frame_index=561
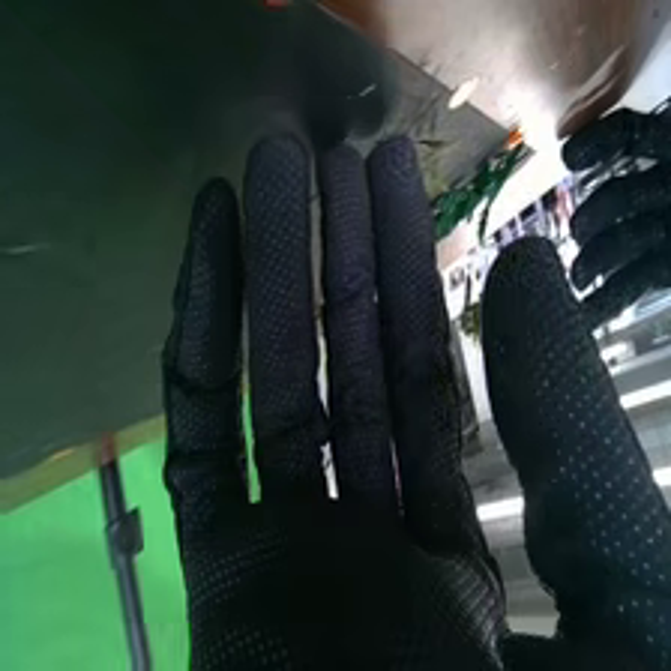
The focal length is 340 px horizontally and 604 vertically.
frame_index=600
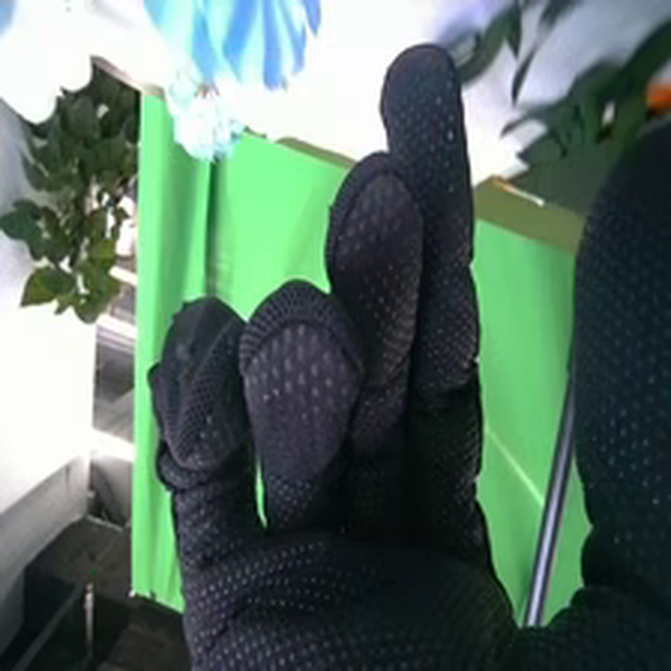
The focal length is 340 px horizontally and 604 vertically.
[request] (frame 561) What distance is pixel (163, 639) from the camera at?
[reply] 108.3cm
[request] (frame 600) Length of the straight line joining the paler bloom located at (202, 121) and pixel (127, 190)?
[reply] 347.9cm
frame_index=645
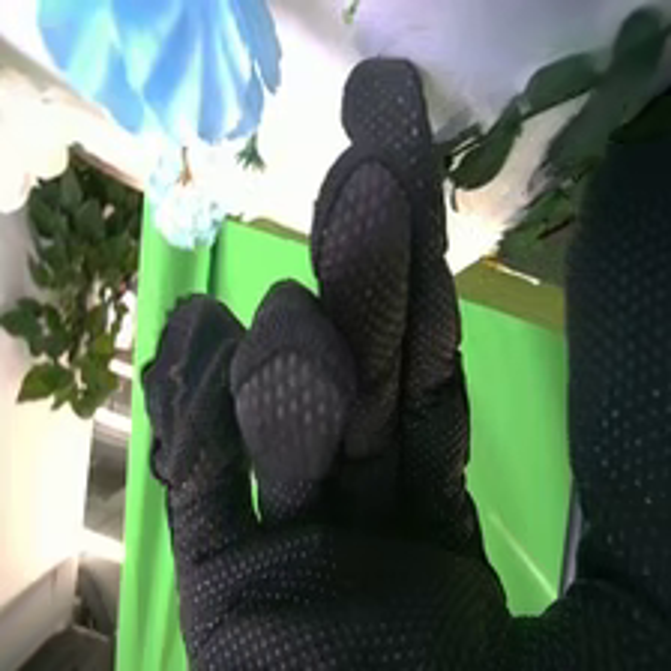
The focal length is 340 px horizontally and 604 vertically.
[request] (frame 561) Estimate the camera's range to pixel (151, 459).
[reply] 115.7cm
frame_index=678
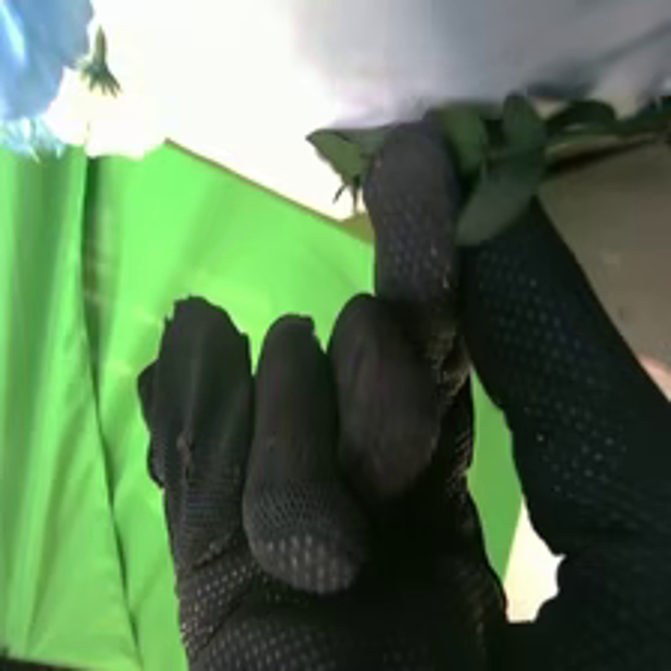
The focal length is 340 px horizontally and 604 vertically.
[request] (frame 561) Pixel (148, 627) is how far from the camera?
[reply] 105.8cm
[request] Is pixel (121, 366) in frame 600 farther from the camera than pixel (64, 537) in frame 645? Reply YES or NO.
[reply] YES
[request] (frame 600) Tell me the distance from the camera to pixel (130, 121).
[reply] 286.1cm
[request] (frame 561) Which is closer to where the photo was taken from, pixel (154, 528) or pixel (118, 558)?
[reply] pixel (118, 558)
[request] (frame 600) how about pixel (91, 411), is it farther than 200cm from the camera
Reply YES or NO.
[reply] YES
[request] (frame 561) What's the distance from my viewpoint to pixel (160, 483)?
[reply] 116.1cm
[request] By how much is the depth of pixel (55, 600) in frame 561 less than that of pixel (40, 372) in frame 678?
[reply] 15.3cm
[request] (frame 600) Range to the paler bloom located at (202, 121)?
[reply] 19.2cm
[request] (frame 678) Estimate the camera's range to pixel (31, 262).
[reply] 104.9cm
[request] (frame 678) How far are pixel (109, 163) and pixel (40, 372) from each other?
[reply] 43.8cm
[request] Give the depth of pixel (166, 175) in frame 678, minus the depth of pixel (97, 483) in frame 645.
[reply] -284.6cm
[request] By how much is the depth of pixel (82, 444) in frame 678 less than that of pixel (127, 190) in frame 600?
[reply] 198.2cm
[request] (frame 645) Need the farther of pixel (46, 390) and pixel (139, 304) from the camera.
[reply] pixel (46, 390)
